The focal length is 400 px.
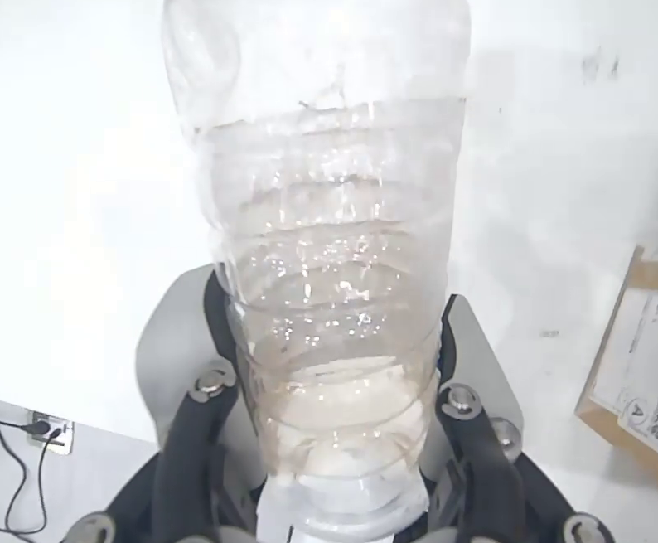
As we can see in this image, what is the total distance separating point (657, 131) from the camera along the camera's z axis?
0.778ft

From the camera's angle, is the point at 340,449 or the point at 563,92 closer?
the point at 340,449

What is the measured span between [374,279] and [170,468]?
60mm

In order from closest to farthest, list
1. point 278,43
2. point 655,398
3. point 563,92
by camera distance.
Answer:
point 278,43
point 655,398
point 563,92

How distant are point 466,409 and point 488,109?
0.698 feet

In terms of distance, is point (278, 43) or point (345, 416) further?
point (345, 416)

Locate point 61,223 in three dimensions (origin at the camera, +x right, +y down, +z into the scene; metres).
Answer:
(-0.178, -0.032, 0.266)

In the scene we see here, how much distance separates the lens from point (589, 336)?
0.25 meters

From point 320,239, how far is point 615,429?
9.14 inches

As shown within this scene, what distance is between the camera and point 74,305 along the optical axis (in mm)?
272

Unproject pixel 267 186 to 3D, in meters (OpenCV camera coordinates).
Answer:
(-0.014, -0.019, 0.089)

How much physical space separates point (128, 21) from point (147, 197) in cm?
10.7

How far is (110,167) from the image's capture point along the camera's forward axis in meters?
0.26

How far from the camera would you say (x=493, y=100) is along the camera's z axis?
0.24 meters

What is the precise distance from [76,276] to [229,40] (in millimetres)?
245

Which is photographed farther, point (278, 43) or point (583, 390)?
point (583, 390)

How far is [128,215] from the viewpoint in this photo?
26.3 centimetres

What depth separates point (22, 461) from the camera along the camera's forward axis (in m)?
0.94

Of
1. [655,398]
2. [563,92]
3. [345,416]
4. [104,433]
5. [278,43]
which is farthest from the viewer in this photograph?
[104,433]

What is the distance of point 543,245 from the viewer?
0.25m

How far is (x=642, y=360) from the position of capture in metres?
0.21

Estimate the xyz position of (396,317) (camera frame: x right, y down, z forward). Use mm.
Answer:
(17, 12, 99)

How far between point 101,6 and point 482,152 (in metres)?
0.25
